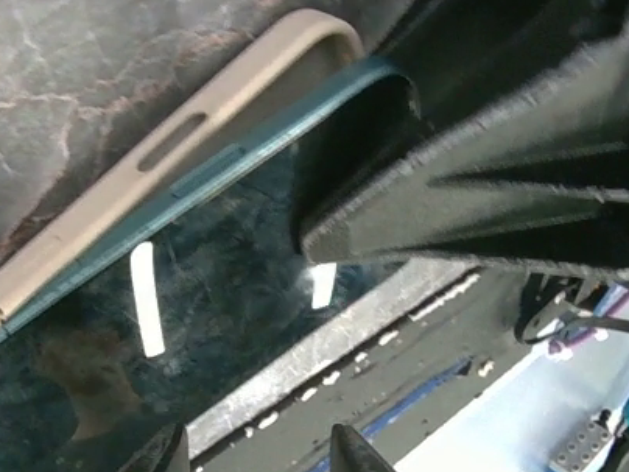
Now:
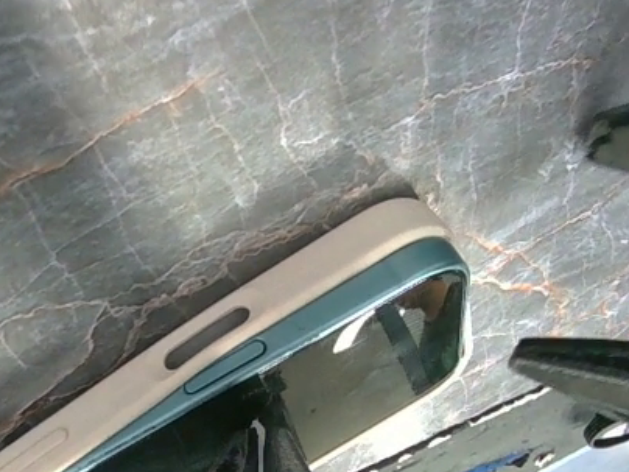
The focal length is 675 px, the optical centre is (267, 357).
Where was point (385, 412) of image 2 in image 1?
hidden
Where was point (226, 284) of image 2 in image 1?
[176, 93]
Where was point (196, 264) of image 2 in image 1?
[148, 63]
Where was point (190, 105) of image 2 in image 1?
out of view
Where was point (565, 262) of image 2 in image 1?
hidden
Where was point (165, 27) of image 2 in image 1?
out of view
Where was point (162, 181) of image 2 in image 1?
out of view
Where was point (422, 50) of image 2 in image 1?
out of view
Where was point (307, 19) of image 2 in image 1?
out of view
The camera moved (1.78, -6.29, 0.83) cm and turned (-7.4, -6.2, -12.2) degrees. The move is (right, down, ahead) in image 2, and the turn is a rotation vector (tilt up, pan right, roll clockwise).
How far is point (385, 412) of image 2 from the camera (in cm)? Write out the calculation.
Match in image 1: hidden, so can't triangulate
Depth by eye: about 18.1 cm
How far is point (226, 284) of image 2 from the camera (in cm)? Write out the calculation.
Match in image 1: (176, 93)
Lens distortion: small
With the camera's turn undone = (176, 93) rotated by (7.4, 6.2, 12.2) degrees = (316, -18)
Parallax in y = -18 - 284 = -302 px
Pixels from centre = -18 - 357 = -375 px
Depth = (focal length * move down - pixels from centre * move ahead) / parallax = (675 * (-6.29) - (-375) * 0.83) / (-302) = (-4245.75 - (-311.25)) / (-302) = -3934.5 / (-302) = 13.0 cm
